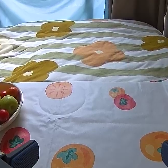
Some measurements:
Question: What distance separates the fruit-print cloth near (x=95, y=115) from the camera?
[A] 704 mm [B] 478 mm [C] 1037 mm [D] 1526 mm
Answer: B

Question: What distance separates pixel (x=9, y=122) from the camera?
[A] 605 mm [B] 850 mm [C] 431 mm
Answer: C

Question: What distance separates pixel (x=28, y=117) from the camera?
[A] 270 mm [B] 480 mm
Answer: B

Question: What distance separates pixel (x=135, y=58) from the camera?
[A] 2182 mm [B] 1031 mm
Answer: B

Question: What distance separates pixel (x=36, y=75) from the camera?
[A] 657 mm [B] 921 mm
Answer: B

